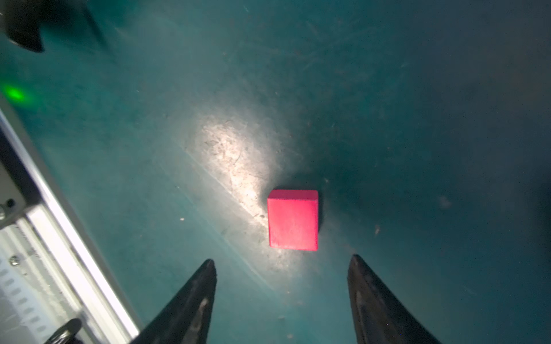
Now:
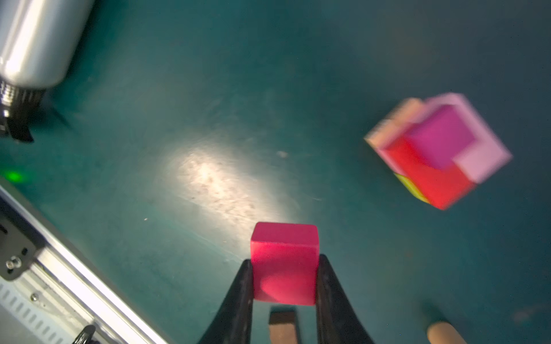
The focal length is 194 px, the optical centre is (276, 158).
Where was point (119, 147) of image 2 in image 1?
[170, 101]
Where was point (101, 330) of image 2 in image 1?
[87, 326]
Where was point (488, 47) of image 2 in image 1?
out of view
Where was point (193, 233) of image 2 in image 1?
[243, 261]
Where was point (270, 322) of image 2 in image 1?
out of view
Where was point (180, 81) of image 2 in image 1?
[304, 20]
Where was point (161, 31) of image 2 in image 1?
out of view
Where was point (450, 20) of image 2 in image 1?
out of view
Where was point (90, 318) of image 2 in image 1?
[77, 307]
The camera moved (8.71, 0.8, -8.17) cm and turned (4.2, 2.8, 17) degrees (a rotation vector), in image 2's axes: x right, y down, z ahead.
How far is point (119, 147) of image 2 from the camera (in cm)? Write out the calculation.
Same point in image 1: (170, 101)
Lens distortion: small
Without the rotation = (170, 101) rotated by (-4.2, -2.8, -17) degrees = (149, 150)
Parallax in x = 149 - 119 = 30 px
Pixels from centre = 149 - 276 = -127 px
Depth = (focal length × move right - pixels from centre × move ahead) / parallax = (194 × 8.71 - (-127) × (-8.17)) / 30 = (1689.74 - 1037.59) / 30 = 652.15 / 30 = 21.7 cm
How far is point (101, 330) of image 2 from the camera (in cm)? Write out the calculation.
Same point in image 1: (87, 326)
Lens distortion: small, but non-square pixels can throw off triangulation
Depth by eye ≈ 25.0 cm
